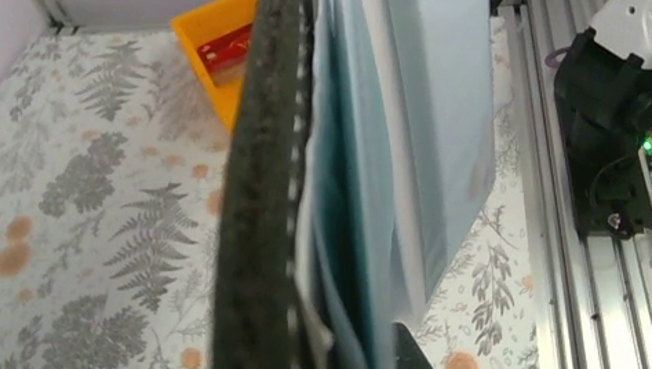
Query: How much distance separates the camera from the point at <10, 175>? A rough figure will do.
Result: 74 cm
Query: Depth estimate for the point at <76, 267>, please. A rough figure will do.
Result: 64 cm
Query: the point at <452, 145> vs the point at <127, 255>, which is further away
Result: the point at <127, 255>
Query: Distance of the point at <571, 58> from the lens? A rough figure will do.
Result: 52 cm
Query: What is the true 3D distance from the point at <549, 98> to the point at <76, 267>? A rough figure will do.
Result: 55 cm
